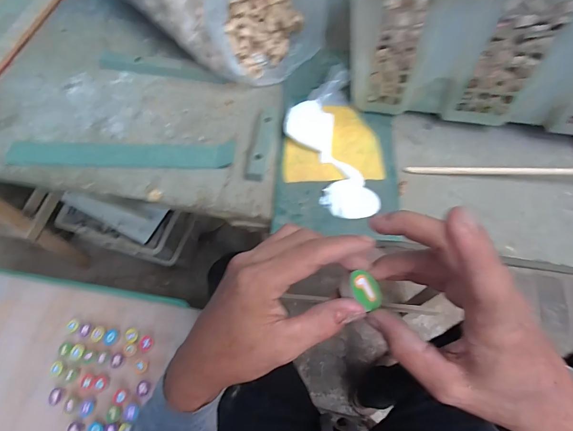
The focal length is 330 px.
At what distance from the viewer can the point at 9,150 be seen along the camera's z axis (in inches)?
16.33

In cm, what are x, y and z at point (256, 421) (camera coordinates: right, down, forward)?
(-4.1, 27.9, 44.0)

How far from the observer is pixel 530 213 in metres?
0.39

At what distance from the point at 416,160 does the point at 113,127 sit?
0.40 meters

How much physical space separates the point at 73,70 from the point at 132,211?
1.583 feet

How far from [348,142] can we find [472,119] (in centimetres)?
15.0

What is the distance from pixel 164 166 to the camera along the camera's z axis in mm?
421

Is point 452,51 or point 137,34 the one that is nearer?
point 452,51

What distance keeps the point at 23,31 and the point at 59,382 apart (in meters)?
0.68

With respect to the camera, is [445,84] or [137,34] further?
[137,34]

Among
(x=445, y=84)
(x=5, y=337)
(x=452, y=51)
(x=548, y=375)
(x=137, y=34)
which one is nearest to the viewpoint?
(x=548, y=375)

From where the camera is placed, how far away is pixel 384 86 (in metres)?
0.42

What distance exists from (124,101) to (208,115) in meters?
0.13

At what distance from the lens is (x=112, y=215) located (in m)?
0.92

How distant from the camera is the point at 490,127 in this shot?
1.454 ft

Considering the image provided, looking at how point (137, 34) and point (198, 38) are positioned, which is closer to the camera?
point (198, 38)

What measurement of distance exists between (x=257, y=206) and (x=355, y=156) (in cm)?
14.1

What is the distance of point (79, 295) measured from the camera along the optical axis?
2.766ft

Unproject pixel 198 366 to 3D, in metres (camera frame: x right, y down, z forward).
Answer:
(-0.058, 0.100, 0.213)

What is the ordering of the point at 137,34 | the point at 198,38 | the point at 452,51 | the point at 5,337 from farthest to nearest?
the point at 5,337, the point at 137,34, the point at 198,38, the point at 452,51

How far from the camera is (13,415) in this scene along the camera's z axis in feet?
2.29

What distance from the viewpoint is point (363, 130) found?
45.1 centimetres

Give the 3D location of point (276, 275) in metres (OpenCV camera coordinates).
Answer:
(-0.006, 0.037, 0.200)
